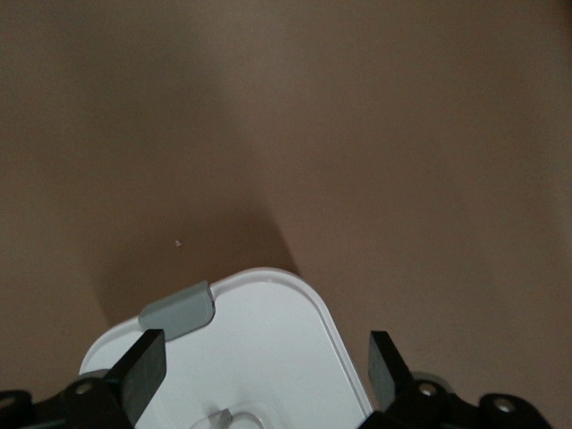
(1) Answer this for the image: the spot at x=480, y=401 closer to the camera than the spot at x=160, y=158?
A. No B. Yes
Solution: B. Yes
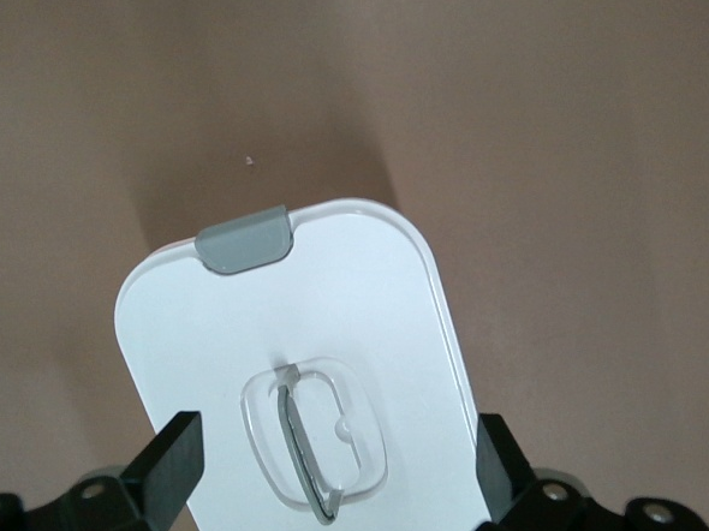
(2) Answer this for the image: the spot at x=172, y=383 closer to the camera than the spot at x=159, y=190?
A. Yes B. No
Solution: A. Yes
